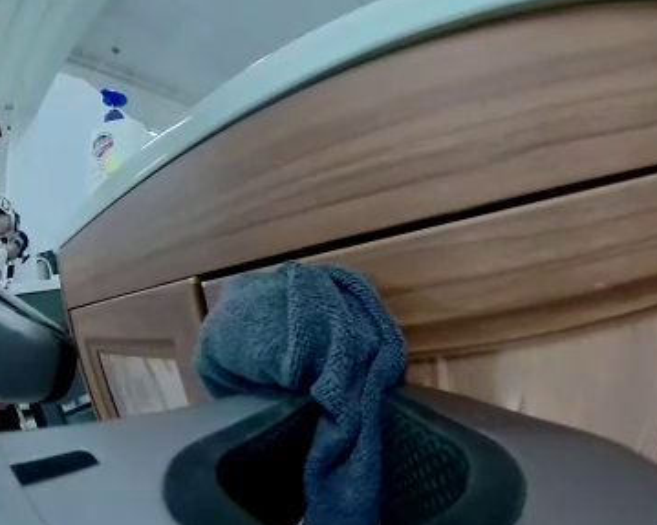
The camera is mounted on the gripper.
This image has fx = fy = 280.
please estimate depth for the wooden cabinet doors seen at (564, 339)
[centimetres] 8.2 cm
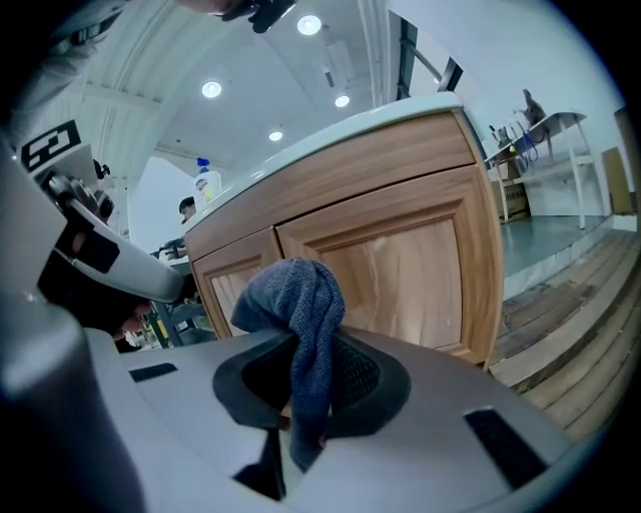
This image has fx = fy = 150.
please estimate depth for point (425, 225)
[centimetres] 15.3 cm
